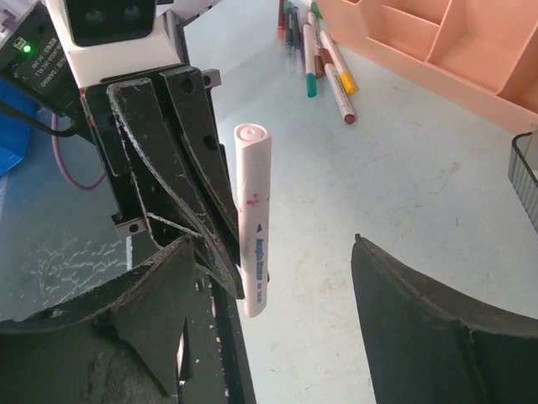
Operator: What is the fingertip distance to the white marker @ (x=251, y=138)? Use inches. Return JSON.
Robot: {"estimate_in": 2.0}
